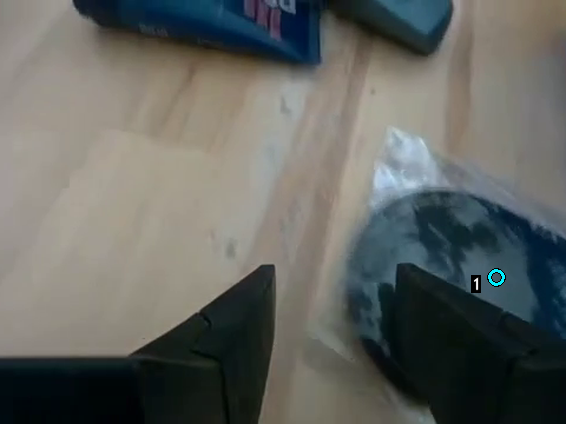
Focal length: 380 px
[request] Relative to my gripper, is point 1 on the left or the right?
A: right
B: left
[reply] A
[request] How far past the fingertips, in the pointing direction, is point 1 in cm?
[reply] 1.8cm.
